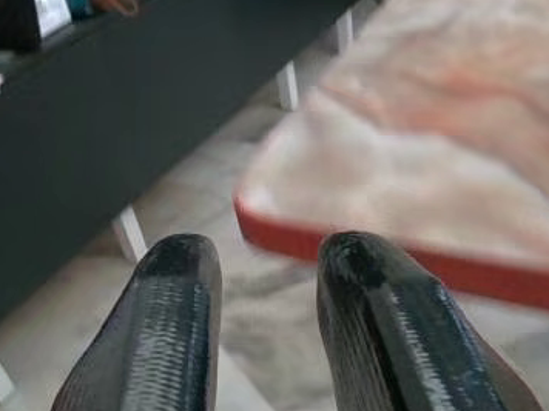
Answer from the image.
Looking at this photo, what's the depth of pixel (3, 388)? [centimetres]
111.2 cm
Looking at this photo, what's the depth of pixel (509, 240)? [centimetres]
19.2 cm
Looking at this photo, what's the depth of pixel (511, 57)? [centimetres]
28.4 cm
Looking at this photo, what's the depth of pixel (367, 177)? [centimetres]
23.6 cm
Looking at this photo, what's the depth of pixel (11, 140)? [centimetres]
88.1 cm
Looking at this photo, what's the depth of pixel (443, 348)? [centimetres]
6.5 cm
